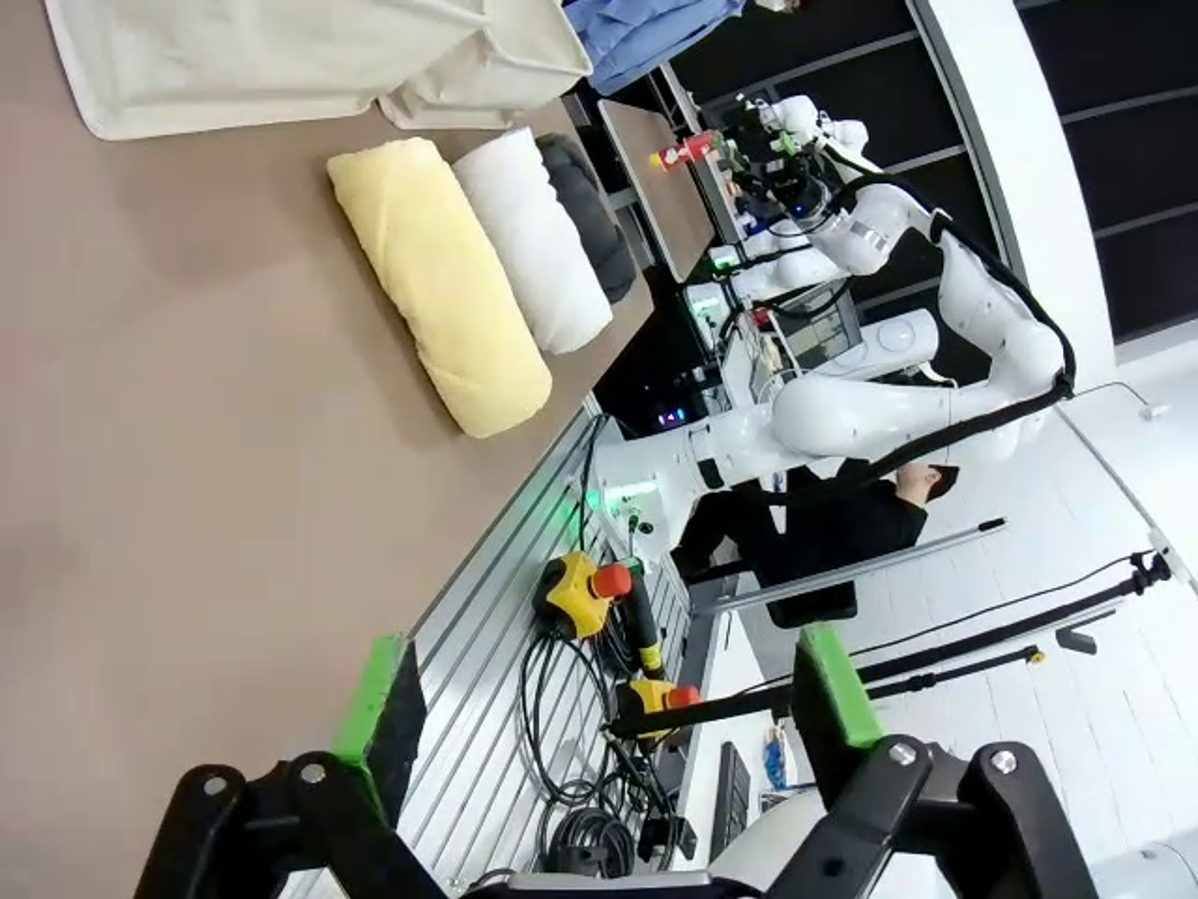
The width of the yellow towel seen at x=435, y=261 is 7.6 cm.
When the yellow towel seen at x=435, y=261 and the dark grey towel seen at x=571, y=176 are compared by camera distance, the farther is the dark grey towel.
